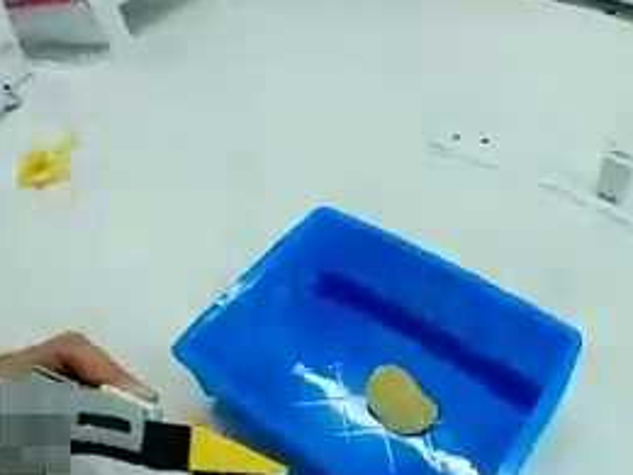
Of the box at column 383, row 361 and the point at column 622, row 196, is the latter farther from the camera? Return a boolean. true
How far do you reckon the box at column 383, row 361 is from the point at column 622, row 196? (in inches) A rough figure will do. 13
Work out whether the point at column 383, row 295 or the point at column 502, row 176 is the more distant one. point at column 502, row 176
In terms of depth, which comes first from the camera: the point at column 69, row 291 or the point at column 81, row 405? point at column 81, row 405
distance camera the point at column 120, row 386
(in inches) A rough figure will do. 9
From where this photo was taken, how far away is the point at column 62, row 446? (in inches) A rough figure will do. 8
